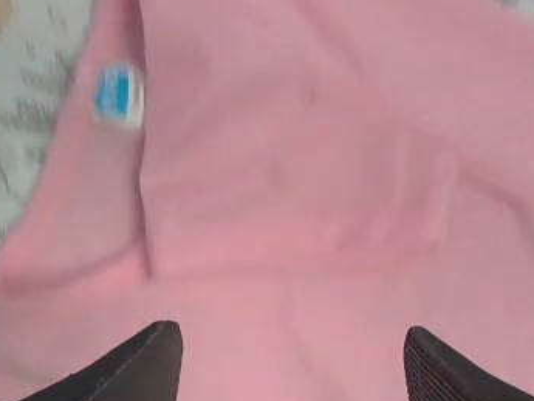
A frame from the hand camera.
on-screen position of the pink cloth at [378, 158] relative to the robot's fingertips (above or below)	above
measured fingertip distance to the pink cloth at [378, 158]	185 mm
